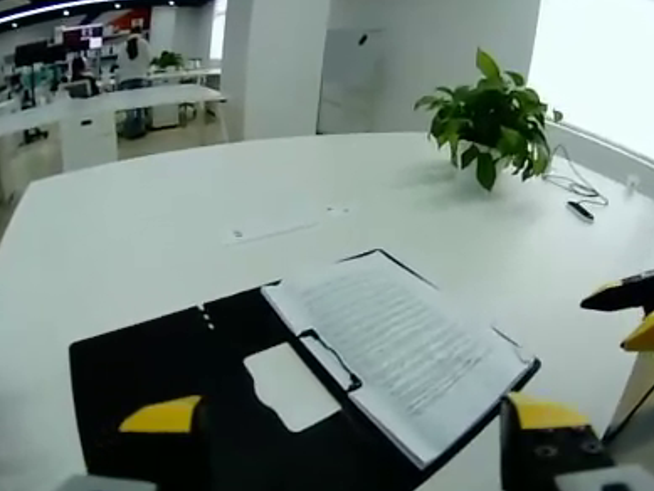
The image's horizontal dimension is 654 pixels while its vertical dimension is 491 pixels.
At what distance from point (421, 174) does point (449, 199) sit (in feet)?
0.609

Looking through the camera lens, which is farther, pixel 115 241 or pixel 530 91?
pixel 530 91

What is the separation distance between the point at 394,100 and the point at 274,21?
1.300 meters

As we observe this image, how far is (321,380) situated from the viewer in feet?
1.141

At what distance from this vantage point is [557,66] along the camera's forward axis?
186.1 cm

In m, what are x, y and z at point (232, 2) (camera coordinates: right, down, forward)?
(-0.867, -2.107, 2.492)

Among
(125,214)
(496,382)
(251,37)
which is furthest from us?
(251,37)

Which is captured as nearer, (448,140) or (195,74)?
(448,140)

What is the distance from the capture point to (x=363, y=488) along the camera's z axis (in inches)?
9.72

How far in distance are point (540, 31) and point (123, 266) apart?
2765 millimetres

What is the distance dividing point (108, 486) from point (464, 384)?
357mm

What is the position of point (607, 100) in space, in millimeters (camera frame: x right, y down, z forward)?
(1838, -970, 1648)

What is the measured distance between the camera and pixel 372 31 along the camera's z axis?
9.535 ft

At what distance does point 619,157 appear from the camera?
1661 millimetres

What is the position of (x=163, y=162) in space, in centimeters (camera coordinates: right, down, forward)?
(-46.5, -23.2, 91.1)

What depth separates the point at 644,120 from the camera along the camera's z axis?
147.0 cm

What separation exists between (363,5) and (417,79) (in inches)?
43.73

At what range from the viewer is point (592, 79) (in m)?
1.688

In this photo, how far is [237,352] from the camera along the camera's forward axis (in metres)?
0.374

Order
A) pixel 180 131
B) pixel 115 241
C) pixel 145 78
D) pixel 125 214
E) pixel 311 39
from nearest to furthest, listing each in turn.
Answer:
pixel 115 241, pixel 125 214, pixel 311 39, pixel 145 78, pixel 180 131

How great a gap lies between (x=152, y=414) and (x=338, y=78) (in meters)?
3.780

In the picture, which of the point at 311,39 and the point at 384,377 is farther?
the point at 311,39

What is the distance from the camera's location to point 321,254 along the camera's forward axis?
1.852 feet
